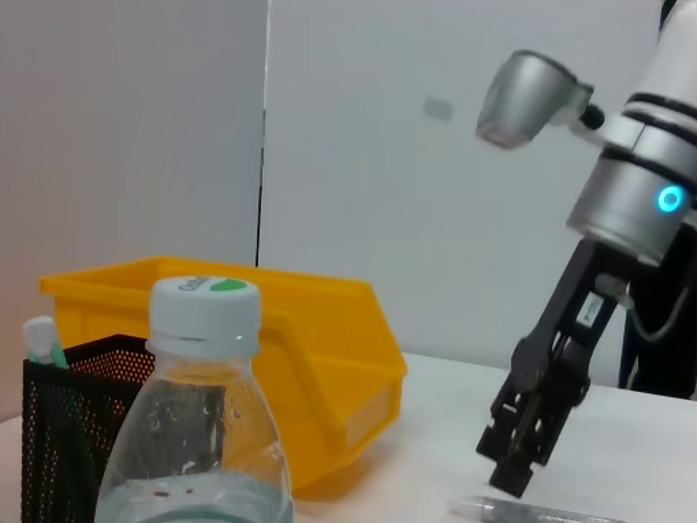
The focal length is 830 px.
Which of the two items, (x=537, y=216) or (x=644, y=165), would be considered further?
(x=537, y=216)

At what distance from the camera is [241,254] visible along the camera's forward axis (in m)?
0.90

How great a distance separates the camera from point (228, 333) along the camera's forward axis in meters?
0.23

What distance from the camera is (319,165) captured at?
0.90 metres

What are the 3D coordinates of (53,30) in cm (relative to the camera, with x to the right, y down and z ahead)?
(-21.7, -17.0, 61.1)

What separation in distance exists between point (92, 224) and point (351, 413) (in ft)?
0.97

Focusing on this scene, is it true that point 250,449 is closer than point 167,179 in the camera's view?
Yes

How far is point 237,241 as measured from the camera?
2.922 feet

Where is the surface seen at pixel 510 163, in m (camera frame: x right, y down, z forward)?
(0.162, -0.099, 0.844)

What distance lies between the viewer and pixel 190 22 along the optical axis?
0.77m

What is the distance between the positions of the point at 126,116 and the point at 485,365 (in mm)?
444

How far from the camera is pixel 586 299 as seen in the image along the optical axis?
44.2cm

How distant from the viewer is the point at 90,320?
52.7cm

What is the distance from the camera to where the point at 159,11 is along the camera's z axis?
0.72 m

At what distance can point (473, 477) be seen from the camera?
570 mm

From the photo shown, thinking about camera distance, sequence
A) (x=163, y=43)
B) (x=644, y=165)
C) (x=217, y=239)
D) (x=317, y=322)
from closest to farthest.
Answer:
(x=644, y=165) → (x=317, y=322) → (x=163, y=43) → (x=217, y=239)

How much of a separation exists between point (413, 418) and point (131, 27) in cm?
39.8

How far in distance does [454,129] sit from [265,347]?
442 millimetres

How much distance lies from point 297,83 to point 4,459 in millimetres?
505

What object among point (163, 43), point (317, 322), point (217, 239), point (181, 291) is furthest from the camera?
point (217, 239)

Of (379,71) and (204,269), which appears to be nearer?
(204,269)

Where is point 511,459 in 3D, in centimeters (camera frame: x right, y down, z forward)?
(8.6, 10.4, 44.2)

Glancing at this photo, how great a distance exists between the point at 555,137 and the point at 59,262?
482mm
